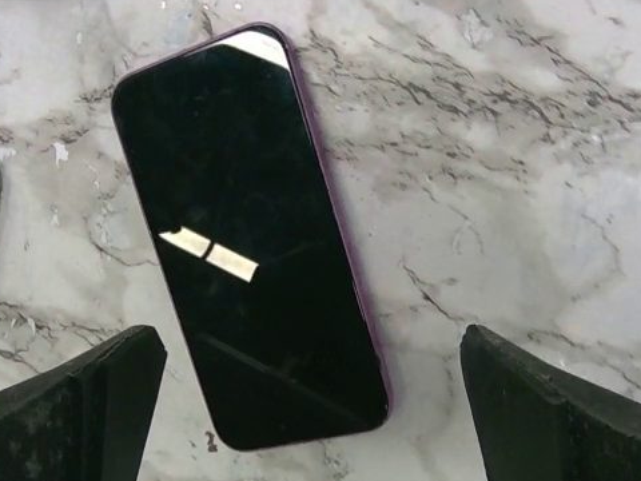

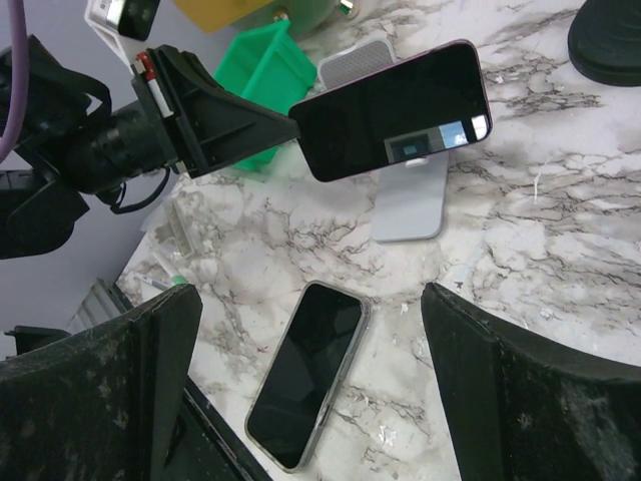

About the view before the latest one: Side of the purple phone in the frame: left.
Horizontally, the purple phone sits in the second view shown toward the right.
